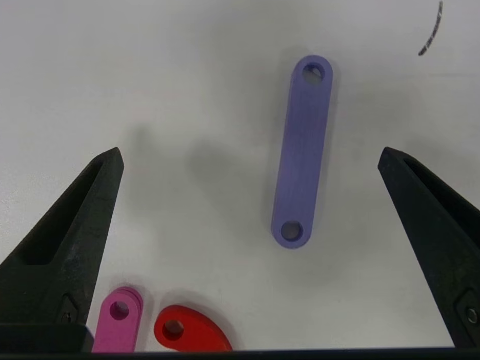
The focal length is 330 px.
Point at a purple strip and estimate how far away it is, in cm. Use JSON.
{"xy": [303, 150], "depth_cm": 14.8}
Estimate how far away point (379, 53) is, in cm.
15.5
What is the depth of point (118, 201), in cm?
15.7
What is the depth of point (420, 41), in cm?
15.5
